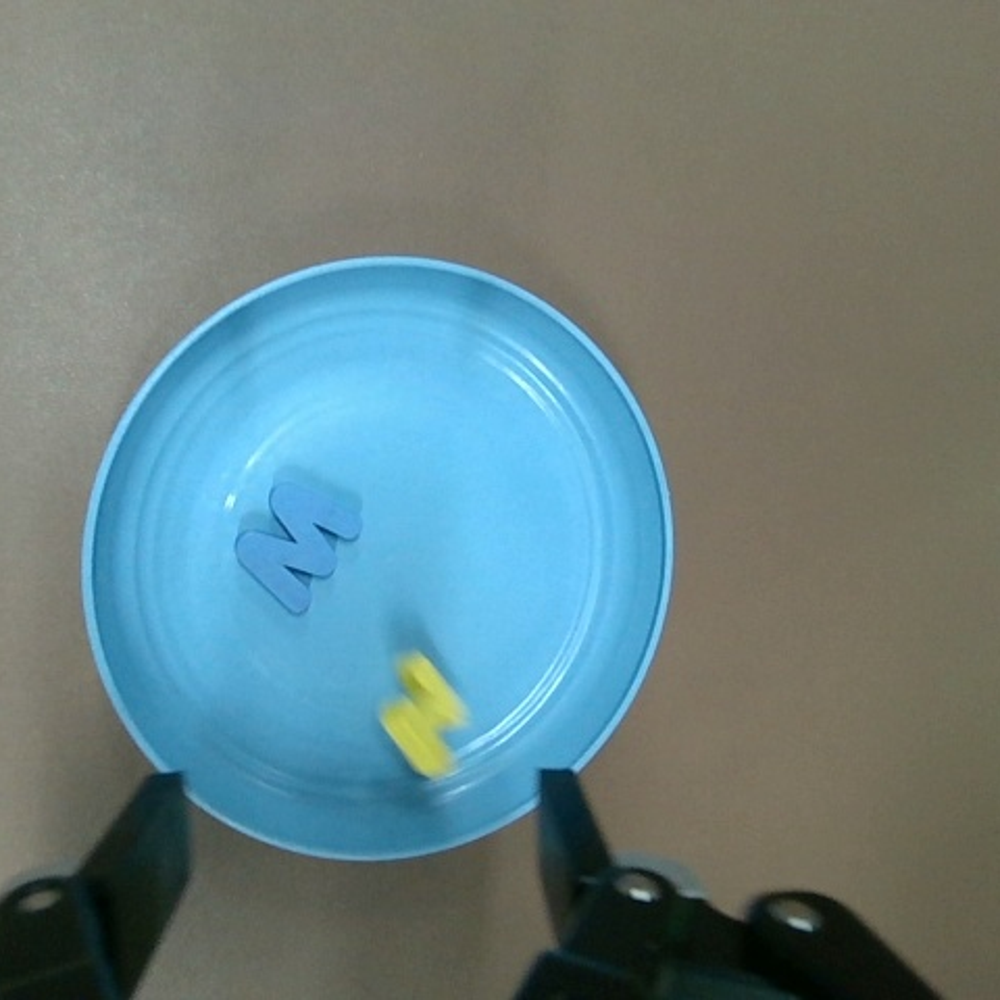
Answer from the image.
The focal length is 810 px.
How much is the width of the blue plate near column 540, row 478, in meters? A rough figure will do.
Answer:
I'd put it at 0.20m.
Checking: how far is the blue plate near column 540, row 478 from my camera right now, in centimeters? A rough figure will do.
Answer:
Roughly 29cm from the viewpoint.
